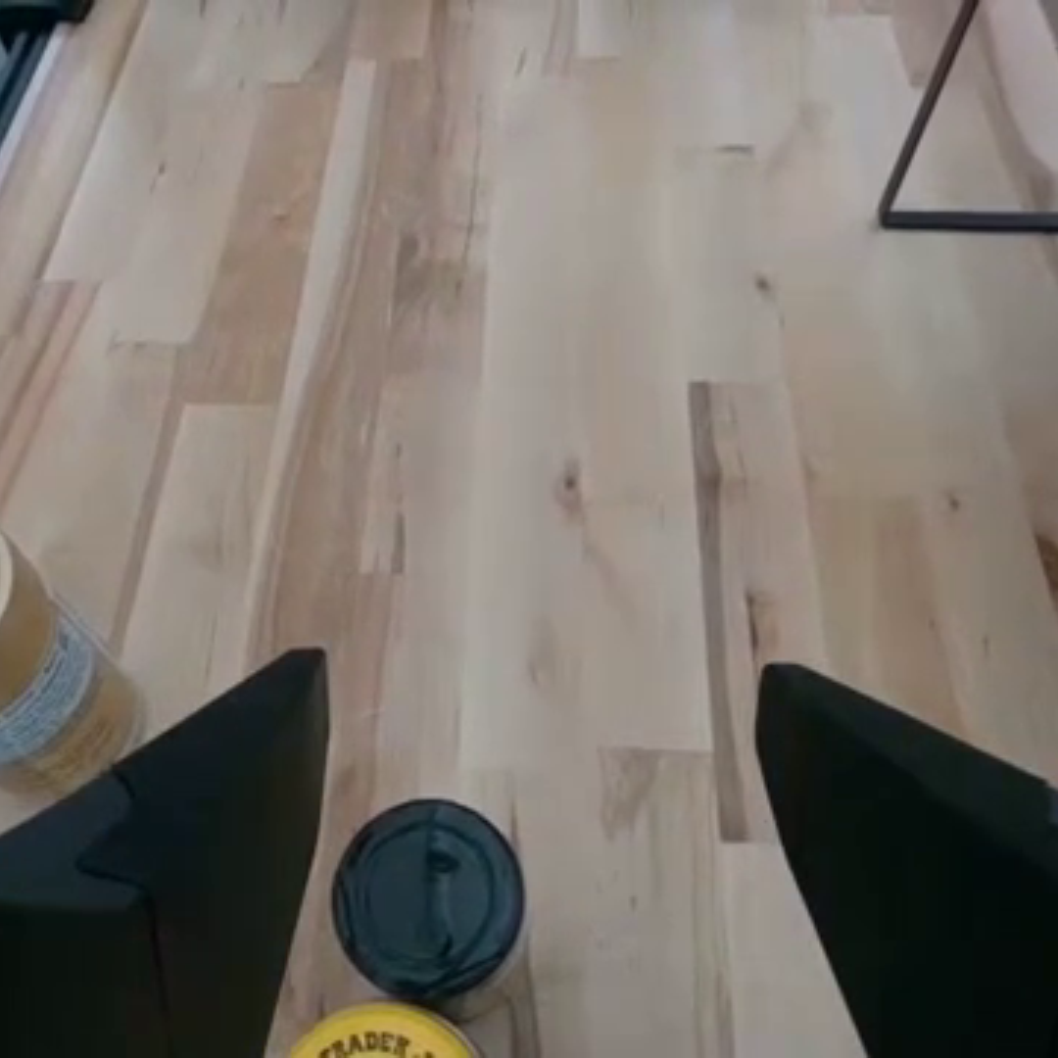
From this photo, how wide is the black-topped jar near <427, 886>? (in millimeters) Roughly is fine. 45
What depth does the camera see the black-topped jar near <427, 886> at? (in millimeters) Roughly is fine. 218
